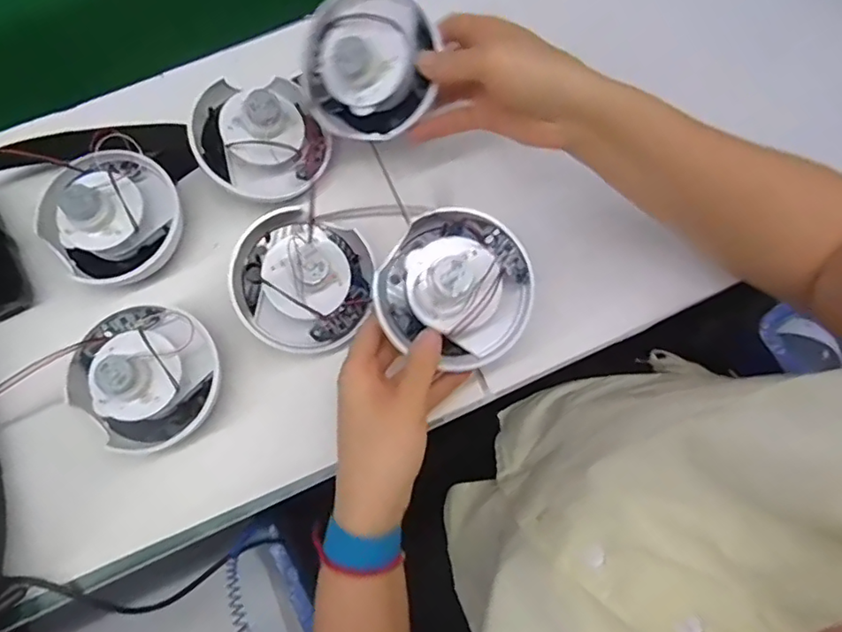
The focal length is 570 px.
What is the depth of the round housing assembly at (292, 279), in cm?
42.5
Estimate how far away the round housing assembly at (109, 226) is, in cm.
44.3
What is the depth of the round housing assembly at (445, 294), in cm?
39.3
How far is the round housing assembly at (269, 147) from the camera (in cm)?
45.8
